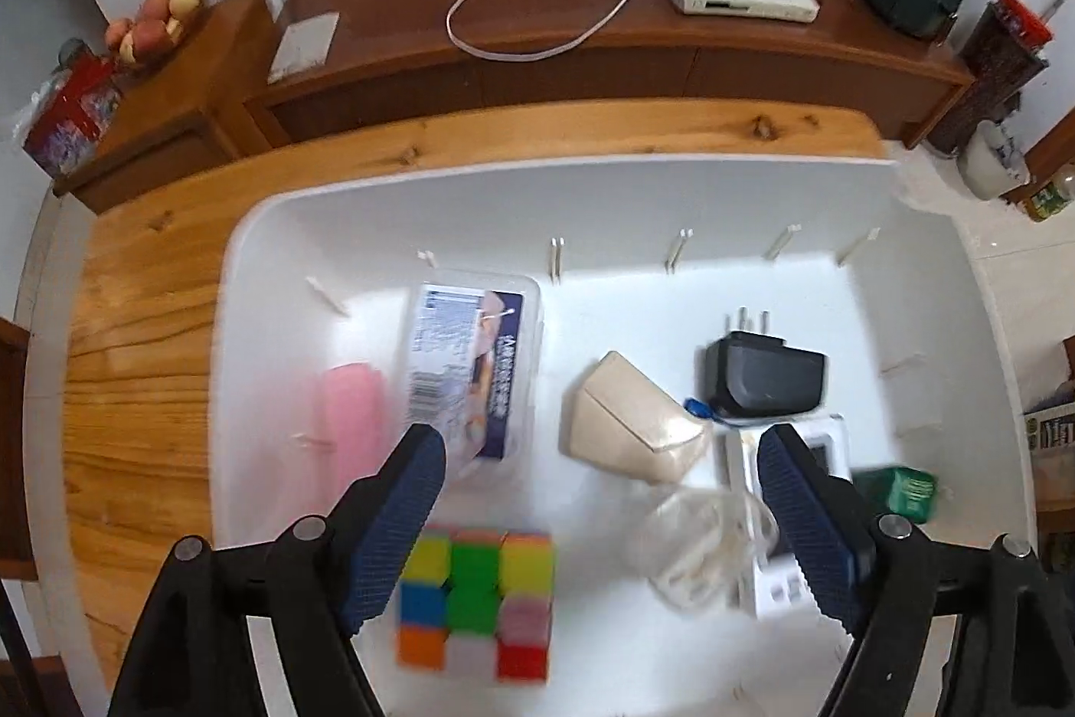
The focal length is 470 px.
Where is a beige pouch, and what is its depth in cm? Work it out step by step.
Location: (627, 427)
Opposite edges: (578, 392), (684, 472)
Size in pixels = sqrt((684 - 578)^2 + (472 - 392)^2) = 133 px
Physical size: about 5.5 cm
Depth = focal length * physical size / size in pixels = 470 * 5.5 / 133 = 19.4 cm
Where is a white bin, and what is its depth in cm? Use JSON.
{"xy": [623, 656], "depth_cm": 17.1}
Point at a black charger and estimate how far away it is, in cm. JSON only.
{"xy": [759, 375], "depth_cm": 20.1}
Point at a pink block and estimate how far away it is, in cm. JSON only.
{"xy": [355, 396], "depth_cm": 18.2}
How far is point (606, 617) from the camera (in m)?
0.18
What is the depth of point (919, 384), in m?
0.20
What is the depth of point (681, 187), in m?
0.18
